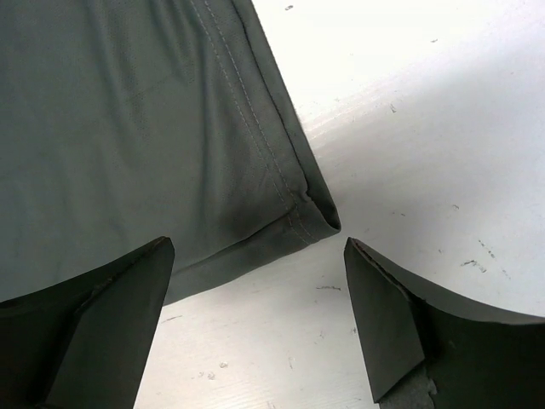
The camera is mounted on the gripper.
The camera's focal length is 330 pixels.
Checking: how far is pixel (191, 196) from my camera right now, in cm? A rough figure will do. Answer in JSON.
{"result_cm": 21}
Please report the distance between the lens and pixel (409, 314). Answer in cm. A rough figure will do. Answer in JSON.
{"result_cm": 8}
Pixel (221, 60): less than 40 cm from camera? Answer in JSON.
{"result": true}
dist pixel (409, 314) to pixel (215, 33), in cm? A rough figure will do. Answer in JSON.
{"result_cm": 16}
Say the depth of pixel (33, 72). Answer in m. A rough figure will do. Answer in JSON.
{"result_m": 0.19}
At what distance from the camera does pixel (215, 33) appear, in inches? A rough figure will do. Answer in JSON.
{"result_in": 7}
